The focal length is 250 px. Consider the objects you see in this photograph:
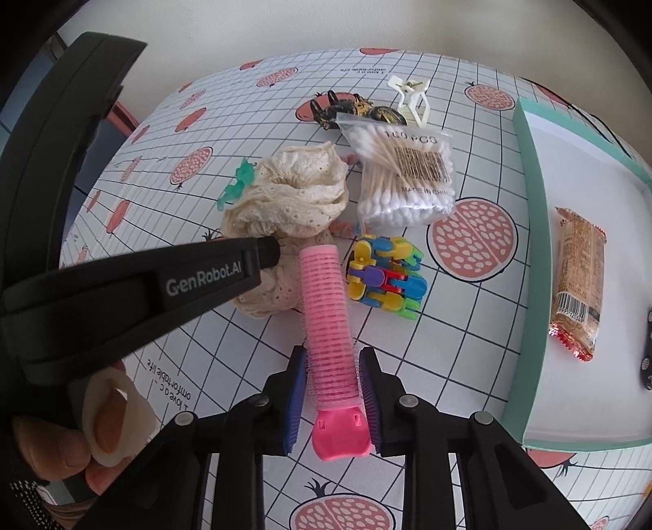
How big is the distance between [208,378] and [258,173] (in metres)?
0.15

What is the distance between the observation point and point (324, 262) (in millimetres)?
127

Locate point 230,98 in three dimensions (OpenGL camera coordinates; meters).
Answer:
(-0.168, 0.319, -0.307)

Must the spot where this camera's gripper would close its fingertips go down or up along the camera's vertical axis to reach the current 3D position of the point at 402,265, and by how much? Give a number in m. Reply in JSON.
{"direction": "up", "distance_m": 0.048}

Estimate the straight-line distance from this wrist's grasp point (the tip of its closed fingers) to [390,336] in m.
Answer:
0.04

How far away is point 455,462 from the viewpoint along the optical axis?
4.04 inches

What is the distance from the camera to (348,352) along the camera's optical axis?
11.9 centimetres

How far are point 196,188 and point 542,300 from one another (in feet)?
1.04

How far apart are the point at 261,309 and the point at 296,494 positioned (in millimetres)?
124

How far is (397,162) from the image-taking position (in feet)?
0.44

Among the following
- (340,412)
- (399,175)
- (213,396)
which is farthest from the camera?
(213,396)

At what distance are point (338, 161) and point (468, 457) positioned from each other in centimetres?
16.7

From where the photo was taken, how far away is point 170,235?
0.722ft

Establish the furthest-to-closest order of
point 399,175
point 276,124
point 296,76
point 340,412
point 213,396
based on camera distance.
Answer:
point 296,76
point 276,124
point 213,396
point 399,175
point 340,412

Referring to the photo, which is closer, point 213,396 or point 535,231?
point 535,231

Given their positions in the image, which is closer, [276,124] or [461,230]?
[461,230]

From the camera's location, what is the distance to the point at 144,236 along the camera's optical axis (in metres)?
0.24

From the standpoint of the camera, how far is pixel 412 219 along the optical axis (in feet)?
0.45

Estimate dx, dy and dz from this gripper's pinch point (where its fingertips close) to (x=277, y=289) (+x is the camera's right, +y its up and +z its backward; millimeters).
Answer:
(-32, 35, -12)

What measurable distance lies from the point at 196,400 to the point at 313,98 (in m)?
0.33

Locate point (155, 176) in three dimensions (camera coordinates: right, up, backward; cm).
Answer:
(-26.2, 16.6, -28.1)

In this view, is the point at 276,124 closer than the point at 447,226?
No

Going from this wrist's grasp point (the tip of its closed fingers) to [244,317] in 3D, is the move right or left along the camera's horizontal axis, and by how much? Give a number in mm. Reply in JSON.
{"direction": "left", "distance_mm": 61}

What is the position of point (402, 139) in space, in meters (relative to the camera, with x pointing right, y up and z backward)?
(0.047, 0.097, -0.140)

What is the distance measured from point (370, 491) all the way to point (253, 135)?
1.116 feet

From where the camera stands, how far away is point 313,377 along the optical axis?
11.9 cm

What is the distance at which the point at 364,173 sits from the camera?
137 millimetres
